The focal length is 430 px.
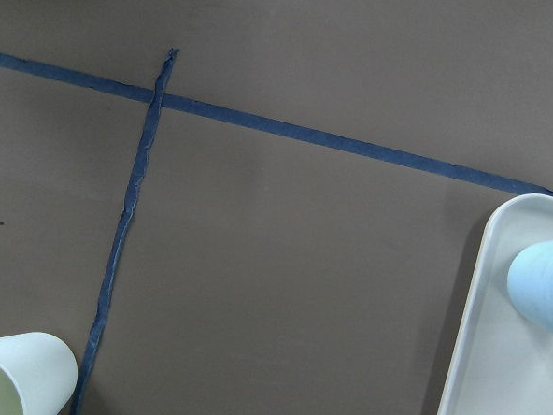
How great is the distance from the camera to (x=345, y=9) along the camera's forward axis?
31.7 cm

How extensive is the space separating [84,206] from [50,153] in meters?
0.045

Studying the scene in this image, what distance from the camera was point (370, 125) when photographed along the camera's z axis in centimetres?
31.4

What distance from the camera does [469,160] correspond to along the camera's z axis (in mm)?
313

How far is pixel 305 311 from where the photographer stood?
0.308 metres

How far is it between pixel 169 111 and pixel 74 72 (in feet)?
0.243

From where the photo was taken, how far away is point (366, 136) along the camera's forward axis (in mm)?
313

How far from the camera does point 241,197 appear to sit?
0.311 m

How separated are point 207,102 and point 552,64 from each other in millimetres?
252

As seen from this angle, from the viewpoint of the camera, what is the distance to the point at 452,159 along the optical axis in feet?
1.026

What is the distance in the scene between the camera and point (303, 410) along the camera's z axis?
30.4cm

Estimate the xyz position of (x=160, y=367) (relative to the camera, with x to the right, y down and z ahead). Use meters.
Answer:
(-0.082, 0.113, 0.305)

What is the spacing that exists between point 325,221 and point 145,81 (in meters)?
0.163

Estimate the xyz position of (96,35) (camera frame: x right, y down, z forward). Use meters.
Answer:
(-0.129, -0.123, 0.316)

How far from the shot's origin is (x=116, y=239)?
0.309 meters

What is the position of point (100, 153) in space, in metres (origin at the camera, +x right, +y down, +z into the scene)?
(-0.126, -0.038, 0.312)

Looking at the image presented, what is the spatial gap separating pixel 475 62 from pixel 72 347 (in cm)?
35.4

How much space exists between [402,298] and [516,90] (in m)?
0.172
